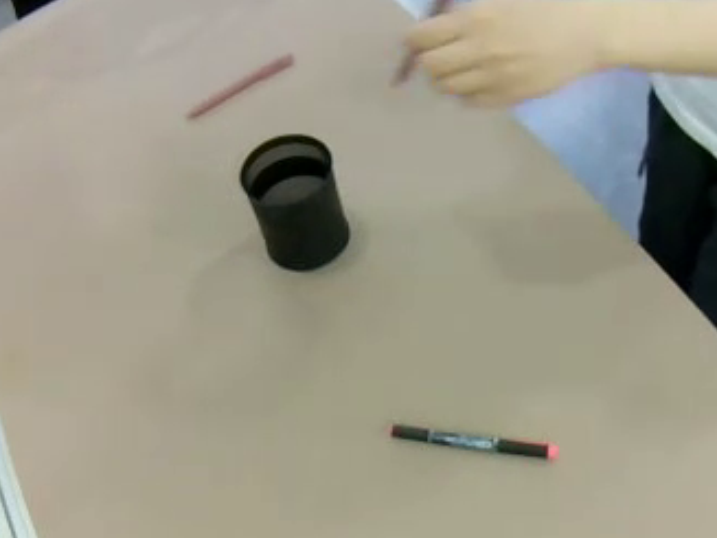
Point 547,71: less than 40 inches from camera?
Yes

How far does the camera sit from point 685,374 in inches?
24.6

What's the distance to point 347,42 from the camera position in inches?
36.7

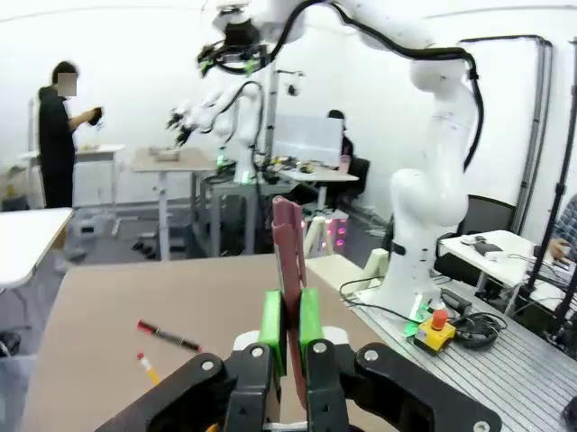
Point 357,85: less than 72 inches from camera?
No

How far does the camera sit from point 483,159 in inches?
88.6

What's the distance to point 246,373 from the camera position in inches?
3.8

